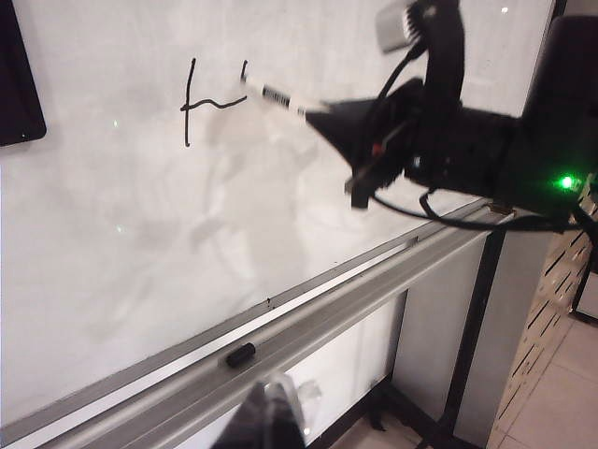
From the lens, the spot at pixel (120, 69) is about 30.2 cm away.
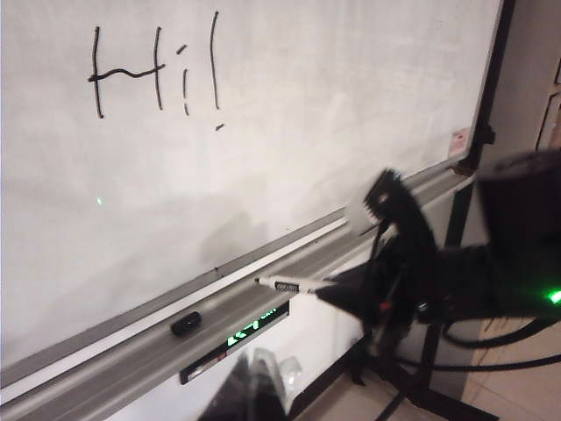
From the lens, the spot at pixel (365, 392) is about 153.7 cm away.
